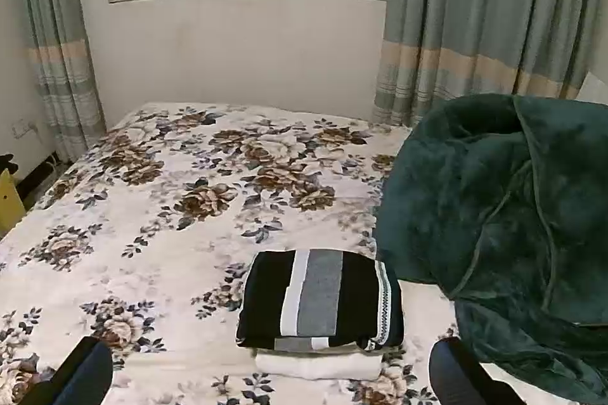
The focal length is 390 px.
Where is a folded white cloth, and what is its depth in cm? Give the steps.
Pixel: (317, 366)
Edge pixels: (255, 365), (382, 364)
Apparent size = sqrt((382 - 255)**2 + (365 - 364)**2) = 127 px
Physical size ~ 23.2 cm
Depth = focal length * physical size / apparent size = 390 * 23.2 / 127 = 71.2 cm
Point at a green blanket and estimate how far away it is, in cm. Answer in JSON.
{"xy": [520, 226], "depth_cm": 77.4}
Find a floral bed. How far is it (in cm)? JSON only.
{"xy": [203, 201], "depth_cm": 108.6}
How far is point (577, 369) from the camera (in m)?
0.605
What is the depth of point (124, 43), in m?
1.729
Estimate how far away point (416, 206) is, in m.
0.908
